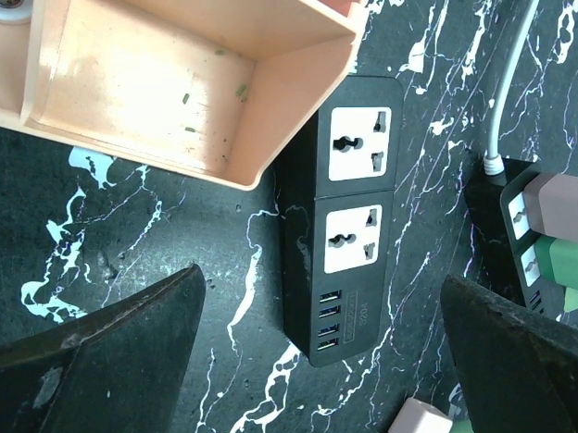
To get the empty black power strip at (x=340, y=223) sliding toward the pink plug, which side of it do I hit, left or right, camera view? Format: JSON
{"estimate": "left"}
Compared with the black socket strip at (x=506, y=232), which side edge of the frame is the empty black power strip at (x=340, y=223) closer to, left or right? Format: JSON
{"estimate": "left"}
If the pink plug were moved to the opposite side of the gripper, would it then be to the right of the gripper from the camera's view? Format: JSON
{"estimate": "no"}
